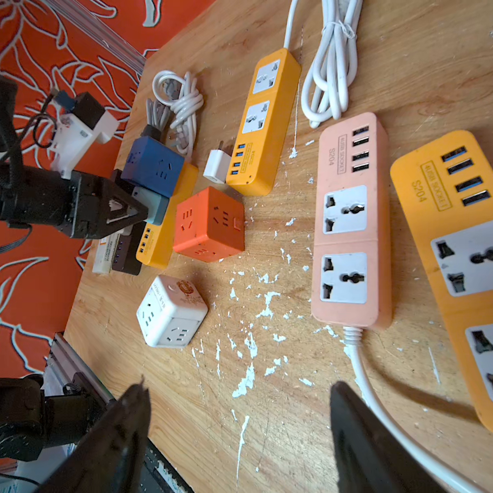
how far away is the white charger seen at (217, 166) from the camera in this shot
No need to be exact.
0.36 meters, roughly.
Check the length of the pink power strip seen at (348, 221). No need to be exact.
I'd guess 0.16 meters.
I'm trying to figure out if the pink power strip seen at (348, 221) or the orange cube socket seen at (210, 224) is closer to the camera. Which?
the pink power strip
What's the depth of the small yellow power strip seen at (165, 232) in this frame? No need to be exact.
It's about 0.41 meters away.
